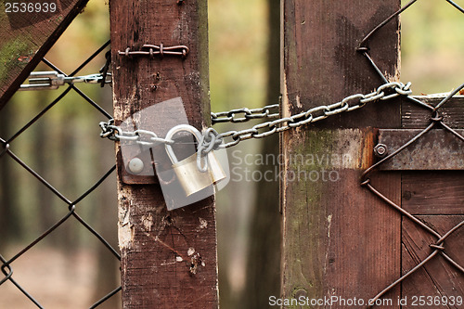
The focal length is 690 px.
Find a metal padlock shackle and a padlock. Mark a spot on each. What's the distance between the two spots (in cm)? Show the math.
Metal padlock shackle: pixel (174, 133), depth ≈ 79.9 cm
Padlock: pixel (188, 164), depth ≈ 79.1 cm
Gap in the image plane ≈ 4.0 cm
Depth gap = 79.9 - 79.1 = 0.8 cm
Straight-line distance = sqrt(gap in the image plane^2 + depth gap^2) = sqrt(4.0^2 + 0.8^2) = 4.1 cm
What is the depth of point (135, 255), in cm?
82.2
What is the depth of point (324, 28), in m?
0.830
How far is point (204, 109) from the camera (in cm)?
81.0
